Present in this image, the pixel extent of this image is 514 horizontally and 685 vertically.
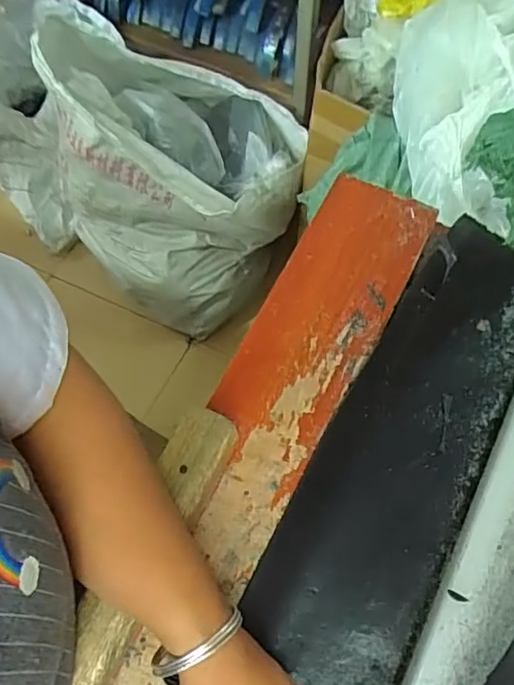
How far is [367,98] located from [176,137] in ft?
1.436

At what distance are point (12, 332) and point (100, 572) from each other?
0.507 ft

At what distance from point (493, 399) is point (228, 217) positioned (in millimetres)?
943

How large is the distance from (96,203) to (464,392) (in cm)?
112.2

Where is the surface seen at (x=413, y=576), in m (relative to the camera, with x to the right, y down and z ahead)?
(0.127, 0.189, 0.422)

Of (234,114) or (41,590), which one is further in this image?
(234,114)

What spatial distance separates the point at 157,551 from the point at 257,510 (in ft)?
0.404

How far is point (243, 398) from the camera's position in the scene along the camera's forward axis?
1.564 ft

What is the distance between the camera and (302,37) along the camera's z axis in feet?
4.190

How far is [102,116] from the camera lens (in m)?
1.214

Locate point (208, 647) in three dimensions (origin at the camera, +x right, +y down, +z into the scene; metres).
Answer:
(-0.030, 0.185, 0.314)

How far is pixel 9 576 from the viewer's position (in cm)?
23.3

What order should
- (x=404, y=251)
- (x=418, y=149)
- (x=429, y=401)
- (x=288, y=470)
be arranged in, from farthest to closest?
(x=418, y=149), (x=404, y=251), (x=429, y=401), (x=288, y=470)

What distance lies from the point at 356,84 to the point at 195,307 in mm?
630

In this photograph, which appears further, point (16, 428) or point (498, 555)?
point (498, 555)

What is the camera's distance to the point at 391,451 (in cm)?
47.2

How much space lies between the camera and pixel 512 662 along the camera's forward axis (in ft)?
1.182

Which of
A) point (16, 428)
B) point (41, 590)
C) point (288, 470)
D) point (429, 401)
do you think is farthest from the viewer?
point (429, 401)

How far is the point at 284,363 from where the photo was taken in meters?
0.495

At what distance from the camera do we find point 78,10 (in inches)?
51.16

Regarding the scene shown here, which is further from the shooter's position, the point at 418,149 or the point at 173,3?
the point at 173,3

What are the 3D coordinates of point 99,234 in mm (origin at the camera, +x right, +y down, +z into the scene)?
(-388, -256, 1467)

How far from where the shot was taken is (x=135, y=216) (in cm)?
140.6
